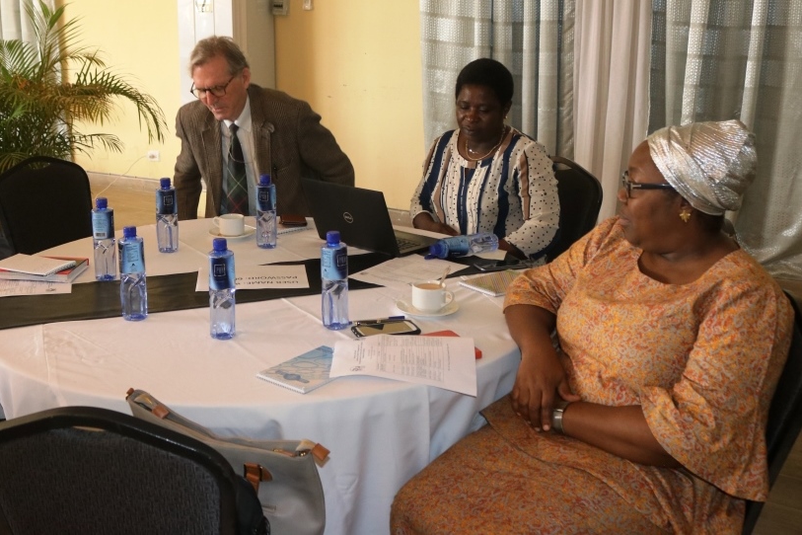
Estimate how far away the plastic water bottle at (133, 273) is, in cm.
210.7
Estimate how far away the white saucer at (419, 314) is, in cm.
206.4
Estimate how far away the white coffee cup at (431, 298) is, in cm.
204.7
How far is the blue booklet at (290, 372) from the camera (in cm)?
173.3
